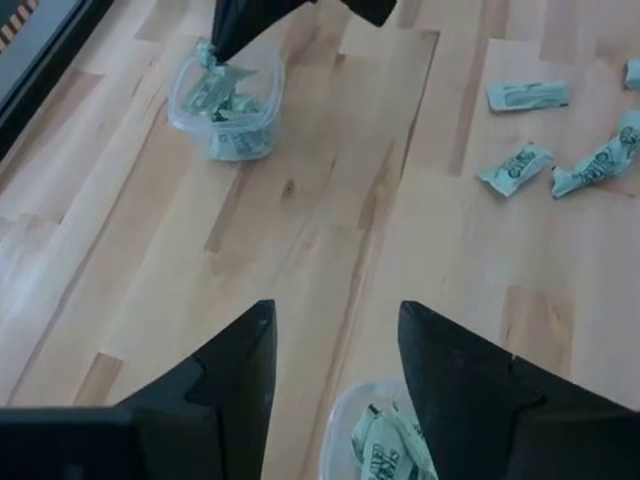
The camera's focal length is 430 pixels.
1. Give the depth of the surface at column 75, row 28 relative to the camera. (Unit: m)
0.441
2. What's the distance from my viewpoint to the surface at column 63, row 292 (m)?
0.324
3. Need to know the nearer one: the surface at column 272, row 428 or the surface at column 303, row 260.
surface at column 272, row 428
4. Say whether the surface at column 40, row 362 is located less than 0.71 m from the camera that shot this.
yes
